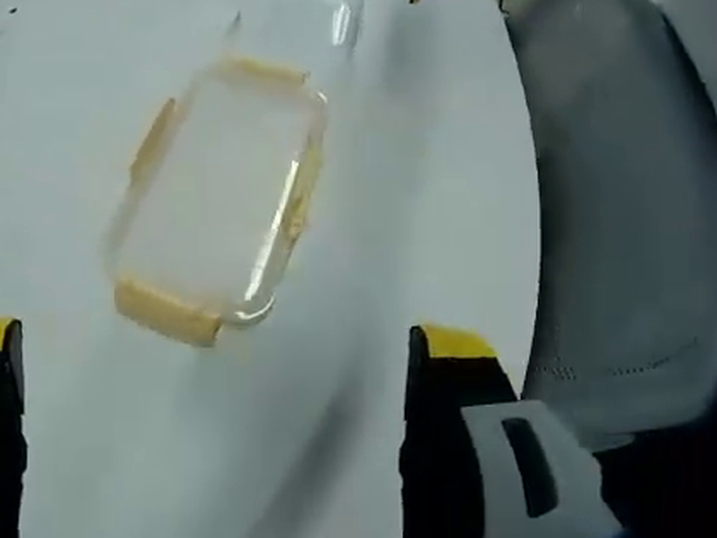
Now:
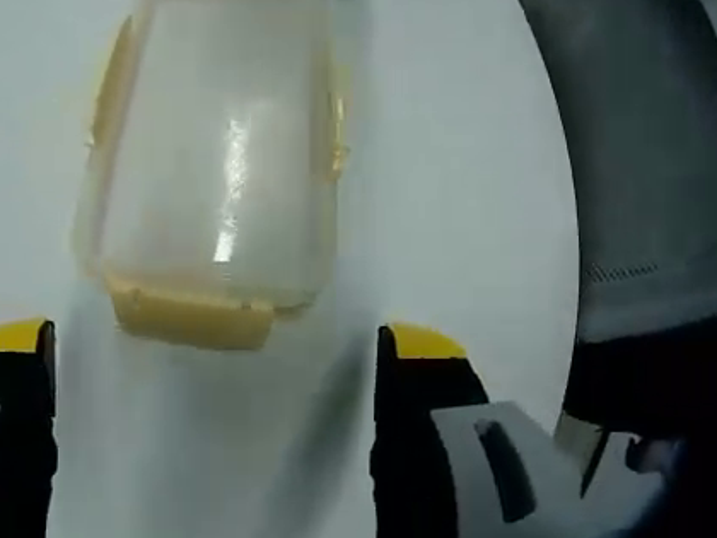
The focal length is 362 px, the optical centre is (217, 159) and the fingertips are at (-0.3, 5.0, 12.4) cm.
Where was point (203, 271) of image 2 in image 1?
[180, 281]
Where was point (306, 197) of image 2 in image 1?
[271, 245]
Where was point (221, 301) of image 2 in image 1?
[184, 304]
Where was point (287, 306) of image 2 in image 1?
[230, 319]
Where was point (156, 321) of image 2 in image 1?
[138, 310]
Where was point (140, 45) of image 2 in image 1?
[180, 117]
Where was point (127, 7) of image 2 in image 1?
[177, 85]
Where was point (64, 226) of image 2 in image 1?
[95, 234]
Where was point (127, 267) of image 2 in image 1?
[131, 270]
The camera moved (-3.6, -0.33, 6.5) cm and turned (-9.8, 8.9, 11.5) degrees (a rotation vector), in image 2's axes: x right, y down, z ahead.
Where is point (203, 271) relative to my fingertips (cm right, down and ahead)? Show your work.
Match in image 1: (180, 281)
Lens distortion: small
Corrected for the turn = (180, 281) rotated by (9.8, -8.9, -11.5) degrees = (144, 228)
Shift in x = 144 − 203 = -59 px
Pixels from centre = 144 − 217 = -73 px
Depth = (focal length × move right − pixels from centre × move ahead) ÷ shift = (362 × (-3.6) − (-73) × 6.5) ÷ (-59) = (-1303.2 − (-474.5)) ÷ (-59) = -828.7 ÷ (-59) = 14.0 cm
Right of the camera ≈ -0.6 cm
Down from the camera ≈ 4.5 cm
Offset = (right, down, depth) − fingertips = (-0.6, 4.5, 14.0) − (-0.3, 5.0, 12.4) = (-0.3, -0.5, 1.6) cm
Would closing now pinch that exact spot? no
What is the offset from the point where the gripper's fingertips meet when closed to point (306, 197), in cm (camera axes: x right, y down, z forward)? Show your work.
Match in image 1: (271, 245)
Lens distortion: small
Corrected for the turn = (271, 245) rotated by (9.8, -8.9, -11.5) degrees = (223, 175)
Shift in x = 223 − 306 = -83 px
Pixels from centre = 223 − 217 = 6 px
Depth = (focal length × move right − pixels from centre × move ahead) ÷ shift = (362 × (-3.6) − 6 × 6.5) ÷ (-83) = (-1303.2 − 39) ÷ (-83) = -1342.2 ÷ (-83) = 16.2 cm
Right of the camera = (x − centre x) × depth ÷ focal length = (306 − 217) × 16.2 ÷ 362 = 4.0 cm
Down from the camera = (y − centre y) × depth ÷ focal length = (197 − 159) × 16.2 ÷ 362 = 1.7 cm
Offset = (right, down, depth) − fingertips = (4.0, 1.7, 16.2) − (-0.3, 5.0, 12.4) = (4.3, -3.3, 3.8) cm
Would closing now pinch that exact spot? no
